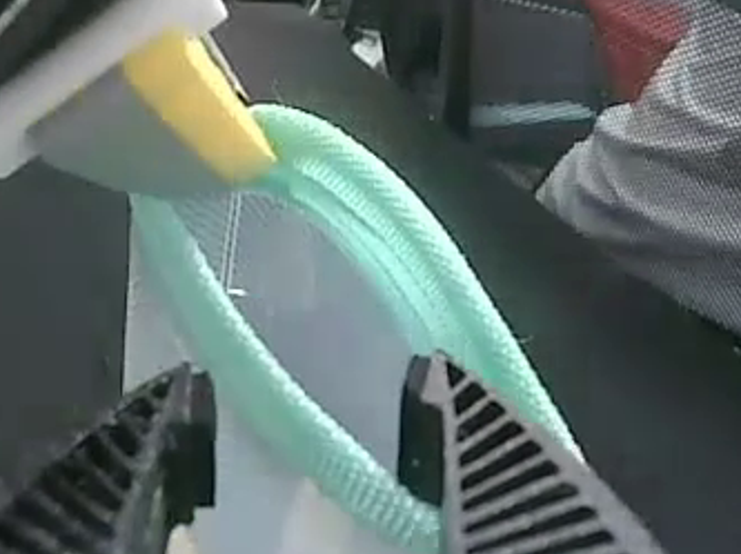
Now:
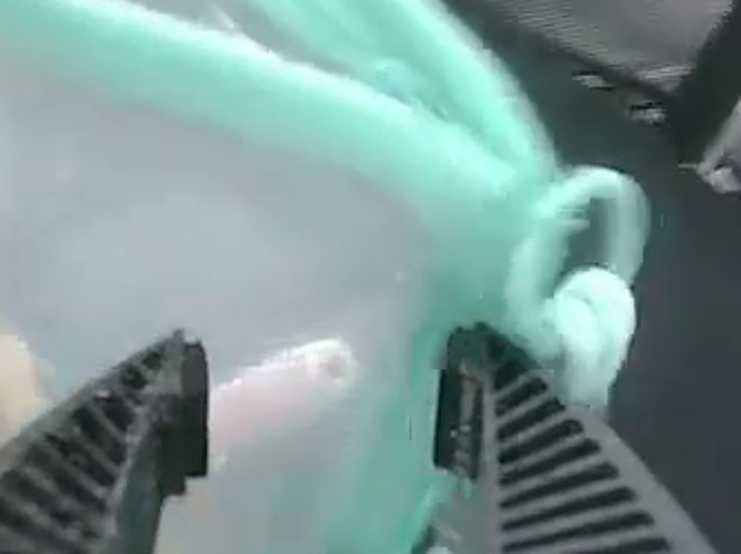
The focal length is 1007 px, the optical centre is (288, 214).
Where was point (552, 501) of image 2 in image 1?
on the gripper
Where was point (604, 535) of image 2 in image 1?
on the gripper
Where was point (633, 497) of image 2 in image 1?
on the gripper
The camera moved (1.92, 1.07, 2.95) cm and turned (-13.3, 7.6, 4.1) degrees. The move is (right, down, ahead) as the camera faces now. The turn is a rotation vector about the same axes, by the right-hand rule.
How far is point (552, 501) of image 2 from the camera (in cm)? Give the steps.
Same point in image 1: it moves with the camera, so can't triangulate
Estimated depth ≈ 9.6 cm
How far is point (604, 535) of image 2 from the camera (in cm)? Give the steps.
Same point in image 1: it moves with the camera, so can't triangulate
Estimated depth ≈ 9.3 cm
